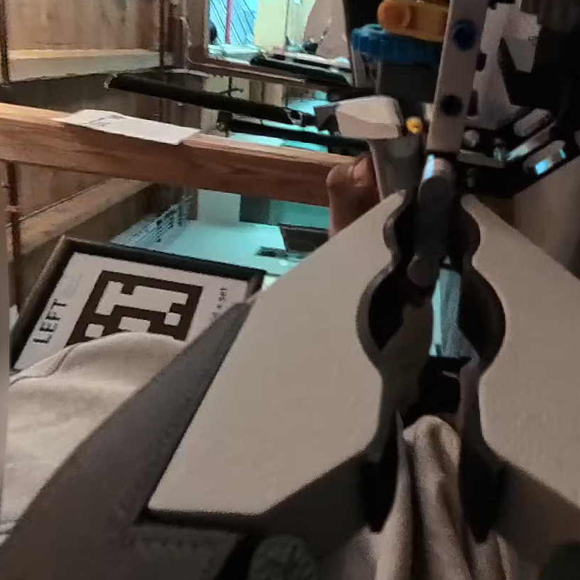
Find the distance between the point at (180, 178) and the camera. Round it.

226 centimeters

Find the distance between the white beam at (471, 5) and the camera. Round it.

10 centimeters

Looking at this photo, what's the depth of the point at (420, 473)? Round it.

31 centimeters

